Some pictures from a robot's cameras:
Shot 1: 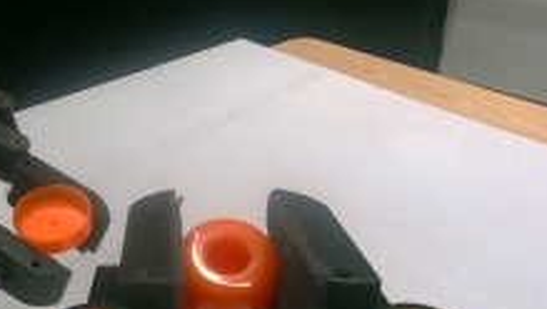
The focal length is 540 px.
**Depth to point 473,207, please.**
353 mm.

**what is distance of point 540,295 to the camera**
Approximately 289 mm.

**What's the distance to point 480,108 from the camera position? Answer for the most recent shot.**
508 mm, roughly.

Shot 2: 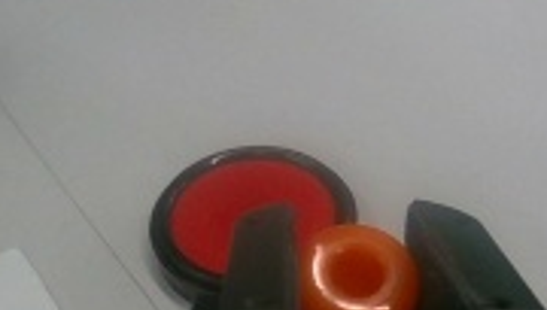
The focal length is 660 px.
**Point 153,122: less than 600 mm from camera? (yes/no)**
yes

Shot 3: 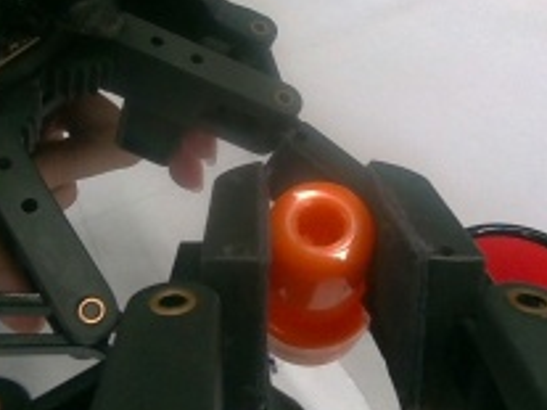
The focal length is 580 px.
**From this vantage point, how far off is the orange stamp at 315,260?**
It's roughly 90 mm from the lens.

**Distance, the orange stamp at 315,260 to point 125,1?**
About 91 mm.

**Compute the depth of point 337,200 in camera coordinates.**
Point 337,200 sits about 88 mm away.

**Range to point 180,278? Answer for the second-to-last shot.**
Looks like 203 mm.

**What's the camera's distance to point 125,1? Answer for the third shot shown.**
That's 143 mm.

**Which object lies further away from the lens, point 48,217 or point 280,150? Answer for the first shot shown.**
Point 280,150, I'd say.

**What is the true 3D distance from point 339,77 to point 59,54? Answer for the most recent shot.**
My estimate is 252 mm.

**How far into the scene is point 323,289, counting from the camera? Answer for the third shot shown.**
Somewhere near 93 mm.

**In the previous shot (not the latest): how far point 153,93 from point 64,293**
It's about 112 mm.

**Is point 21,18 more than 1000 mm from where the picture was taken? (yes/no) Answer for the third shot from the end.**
no

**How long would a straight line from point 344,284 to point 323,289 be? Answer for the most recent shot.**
roughly 4 mm

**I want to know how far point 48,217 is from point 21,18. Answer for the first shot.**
Close to 614 mm.

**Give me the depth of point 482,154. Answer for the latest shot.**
I'd say 291 mm.

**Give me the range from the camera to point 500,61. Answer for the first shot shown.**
It's roughly 1664 mm from the lens.

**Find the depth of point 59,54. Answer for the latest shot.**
Roughly 125 mm from the viewpoint.

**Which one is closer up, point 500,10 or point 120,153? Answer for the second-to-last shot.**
It looks like point 120,153 is nearer.

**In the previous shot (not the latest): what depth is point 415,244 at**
Looks like 93 mm.

